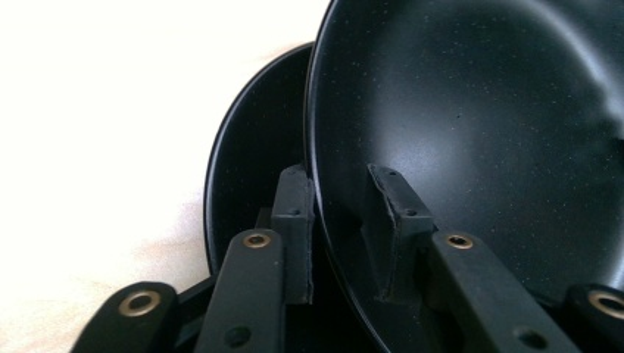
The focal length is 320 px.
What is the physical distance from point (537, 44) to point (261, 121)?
151 millimetres

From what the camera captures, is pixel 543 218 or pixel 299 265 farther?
pixel 543 218

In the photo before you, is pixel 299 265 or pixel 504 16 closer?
pixel 299 265

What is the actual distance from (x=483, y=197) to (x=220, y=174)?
12.7 cm

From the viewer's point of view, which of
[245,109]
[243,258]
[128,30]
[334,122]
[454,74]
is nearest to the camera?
[243,258]

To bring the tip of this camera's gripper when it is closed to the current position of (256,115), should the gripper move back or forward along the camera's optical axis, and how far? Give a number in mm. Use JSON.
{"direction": "forward", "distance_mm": 26}

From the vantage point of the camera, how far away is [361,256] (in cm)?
10.3

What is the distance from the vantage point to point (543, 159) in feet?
0.552

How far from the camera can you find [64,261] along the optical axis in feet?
0.407

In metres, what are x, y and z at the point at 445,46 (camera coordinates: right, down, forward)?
(0.063, -0.062, 0.151)

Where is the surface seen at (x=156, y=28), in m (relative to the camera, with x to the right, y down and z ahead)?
(-0.092, -0.088, 0.188)

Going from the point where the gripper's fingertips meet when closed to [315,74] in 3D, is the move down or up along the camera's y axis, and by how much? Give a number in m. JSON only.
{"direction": "up", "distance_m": 0.041}

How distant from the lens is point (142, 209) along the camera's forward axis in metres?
0.141

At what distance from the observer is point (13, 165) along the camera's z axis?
0.437ft

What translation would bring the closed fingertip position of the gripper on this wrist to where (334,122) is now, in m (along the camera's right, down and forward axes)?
(-0.001, -0.027, 0.002)

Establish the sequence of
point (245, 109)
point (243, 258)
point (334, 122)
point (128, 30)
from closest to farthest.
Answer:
point (243, 258) < point (334, 122) < point (245, 109) < point (128, 30)

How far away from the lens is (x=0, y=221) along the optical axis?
0.404ft

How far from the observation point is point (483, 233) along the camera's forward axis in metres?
0.154

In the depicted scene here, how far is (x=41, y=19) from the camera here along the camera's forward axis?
16.7cm

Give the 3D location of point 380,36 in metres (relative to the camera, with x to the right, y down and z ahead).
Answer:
(0.028, -0.057, 0.129)

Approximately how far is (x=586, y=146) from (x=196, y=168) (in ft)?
0.678

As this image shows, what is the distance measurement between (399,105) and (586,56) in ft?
0.384

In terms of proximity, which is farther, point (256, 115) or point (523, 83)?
point (523, 83)

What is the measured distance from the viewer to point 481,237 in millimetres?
153

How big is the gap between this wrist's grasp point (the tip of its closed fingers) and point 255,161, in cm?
3.6

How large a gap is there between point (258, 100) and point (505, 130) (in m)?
0.127

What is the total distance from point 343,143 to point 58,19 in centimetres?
17.1
